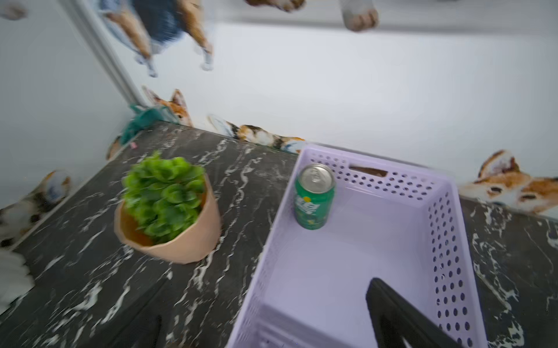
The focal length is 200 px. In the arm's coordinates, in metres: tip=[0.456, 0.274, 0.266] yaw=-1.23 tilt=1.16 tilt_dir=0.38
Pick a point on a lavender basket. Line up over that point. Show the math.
Lavender basket: at (392, 235)
Where the gripper would land: (284, 329)
Error right in the picture ~ 0.201 m
Error up in the picture ~ 0.131 m
Picture right, in the arm's axes = (cos(yaw), sin(yaw)) = (cos(-1.23), sin(-1.23)) = (0.334, -0.942)
Picture up, in the arm's axes = (-sin(yaw), cos(yaw)) = (0.942, 0.334)
Move = error right * picture right + error up * picture up = 0.201 * (0.334, -0.942) + 0.131 * (0.942, 0.334) = (0.191, -0.146) m
Goal = tip + move = (0.456, 0.274) + (0.191, -0.146) = (0.647, 0.128) m
Distance to move = sqrt(0.191**2 + (-0.146)**2) = 0.240 m
Lined up before the move (within 0.02 m)? 0.240 >= 0.02, so no
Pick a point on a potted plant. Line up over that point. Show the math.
Potted plant: at (167, 219)
Where the gripper would land: (284, 329)
Error right in the picture ~ -0.156 m
Error up in the picture ~ 0.107 m
Picture right, in the arm's axes = (cos(yaw), sin(yaw)) = (cos(-1.23), sin(-1.23)) = (0.334, -0.942)
Picture up, in the arm's axes = (-sin(yaw), cos(yaw)) = (0.942, 0.334)
Move = error right * picture right + error up * picture up = -0.156 * (0.334, -0.942) + 0.107 * (0.942, 0.334) = (0.049, 0.183) m
Goal = tip + move = (0.456, 0.274) + (0.049, 0.183) = (0.505, 0.457) m
Distance to move = sqrt(0.049**2 + 0.183**2) = 0.189 m
Lined up before the move (within 0.02 m)? 0.189 >= 0.02, so no
